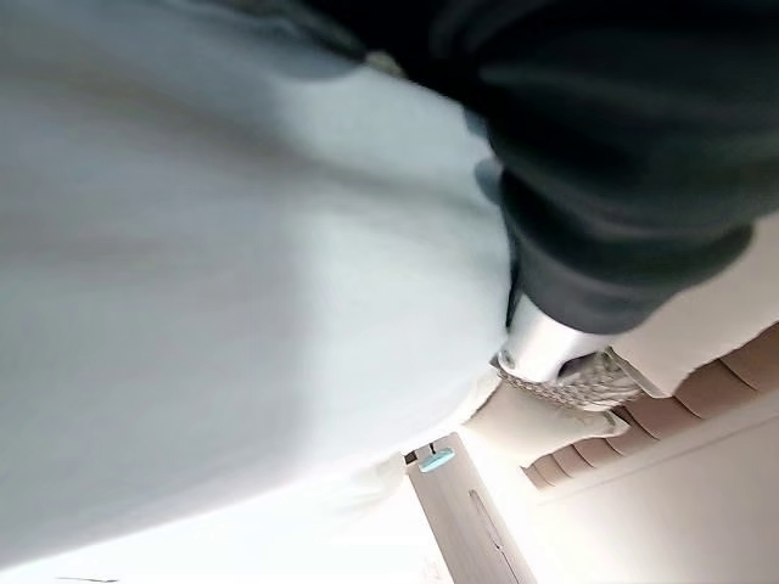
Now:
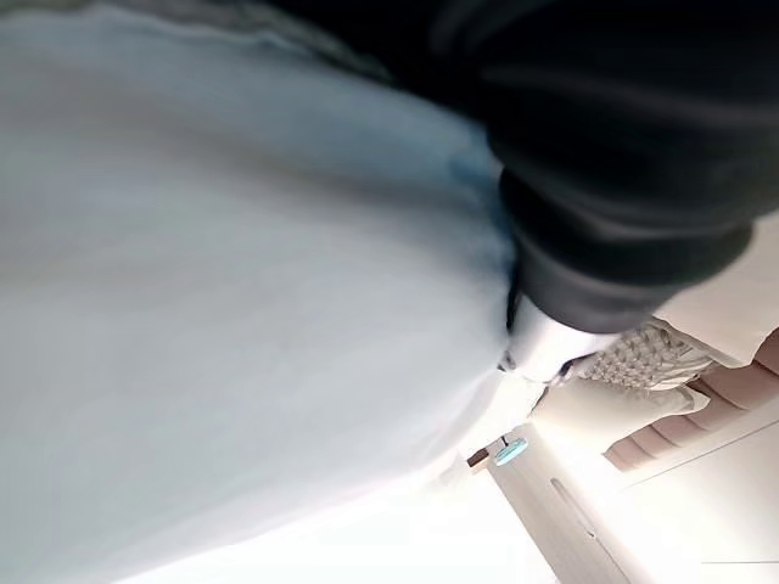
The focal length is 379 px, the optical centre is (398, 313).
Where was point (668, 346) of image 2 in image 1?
[607, 370]
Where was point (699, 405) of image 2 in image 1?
[618, 430]
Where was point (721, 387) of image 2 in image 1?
[640, 416]
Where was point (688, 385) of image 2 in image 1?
[612, 410]
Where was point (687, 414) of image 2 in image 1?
[606, 437]
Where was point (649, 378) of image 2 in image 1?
[584, 397]
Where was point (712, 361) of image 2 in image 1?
[640, 390]
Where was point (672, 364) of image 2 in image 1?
[607, 387]
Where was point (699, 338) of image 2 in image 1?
[635, 366]
